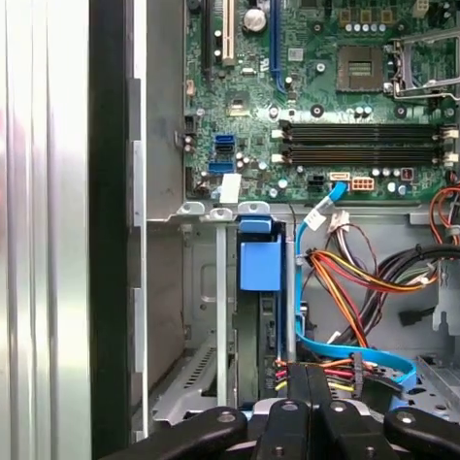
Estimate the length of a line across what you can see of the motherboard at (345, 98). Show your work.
Physical span ≈ 24.0 cm
Edge pixels: (184, 98), (450, 98)
Span in pixels = 450 - 184 = 266 px
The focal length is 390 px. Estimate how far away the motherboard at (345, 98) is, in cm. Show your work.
Distance from the camera = focal length × physical span / span in pixels = 390 × 24.0 / 266 = 35.2 cm
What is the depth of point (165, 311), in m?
0.302
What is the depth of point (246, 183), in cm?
34.8
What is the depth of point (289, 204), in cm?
35.4
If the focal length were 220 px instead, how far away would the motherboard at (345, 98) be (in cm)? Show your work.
Distance from the camera = focal length × physical span / span in pixels = 220 × 24.0 / 266 = 19.8 cm
